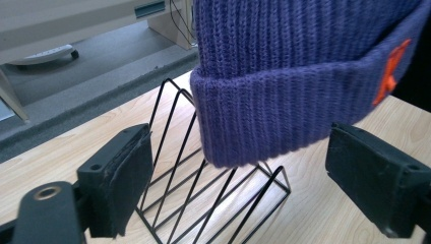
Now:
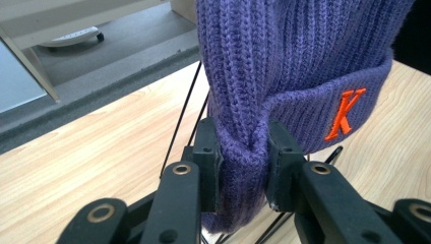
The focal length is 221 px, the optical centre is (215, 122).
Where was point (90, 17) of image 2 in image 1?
[63, 36]
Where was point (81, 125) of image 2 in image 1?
[48, 149]
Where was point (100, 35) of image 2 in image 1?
[74, 52]
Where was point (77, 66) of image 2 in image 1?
[50, 84]
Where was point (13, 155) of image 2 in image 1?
out of view
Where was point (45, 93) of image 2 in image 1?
[13, 113]
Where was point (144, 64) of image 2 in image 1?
[121, 81]
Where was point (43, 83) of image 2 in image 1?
[10, 104]
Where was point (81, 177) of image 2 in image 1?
hidden
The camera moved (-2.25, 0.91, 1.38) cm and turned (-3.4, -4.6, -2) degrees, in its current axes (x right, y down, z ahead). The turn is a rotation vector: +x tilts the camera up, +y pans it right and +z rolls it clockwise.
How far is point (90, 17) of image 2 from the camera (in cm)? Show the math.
Match in image 1: (63, 36)
Lens distortion: small
Corrected for the turn = (63, 36) rotated by (3.4, 4.6, 2) degrees = (88, 20)
Parallax in y = 20 − 17 = 3 px, too small to triangulate
Depth by eye ≈ 113.8 cm
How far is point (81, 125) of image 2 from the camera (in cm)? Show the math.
Match in image 1: (48, 149)
Lens distortion: small
Corrected for the turn = (48, 149) rotated by (3.4, 4.6, 2) degrees = (74, 129)
Parallax in x = 74 − 81 = -7 px, too small to triangulate
Depth by eye ≈ 39.5 cm
